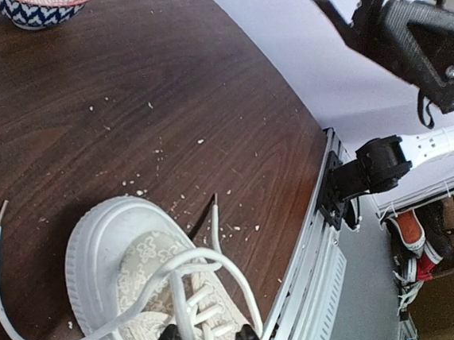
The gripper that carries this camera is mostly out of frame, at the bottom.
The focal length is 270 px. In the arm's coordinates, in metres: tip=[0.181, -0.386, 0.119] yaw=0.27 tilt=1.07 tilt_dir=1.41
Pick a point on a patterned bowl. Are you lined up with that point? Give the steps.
Patterned bowl: at (30, 14)
Where the gripper would land if lowered vertically: (143, 332)
Gap right in the image ≈ -0.151 m
Gap up in the image ≈ 0.217 m
Image right, in the arm's axes = (cos(yaw), sin(yaw)) = (cos(0.27), sin(0.27)) = (0.964, 0.267)
Image up, in the arm's axes = (-sin(yaw), cos(yaw)) = (-0.267, 0.964)
Move = gap right * image right + gap up * image up = -0.151 * (0.964, 0.267) + 0.217 * (-0.267, 0.964) = (-0.204, 0.169) m
Target = tip + move = (0.181, -0.386) + (-0.204, 0.169) = (-0.023, -0.217) m
Distance to move = sqrt((-0.204)^2 + 0.169^2) = 0.265 m
Lined up (within 0.02 m)? 0.265 >= 0.02, so no
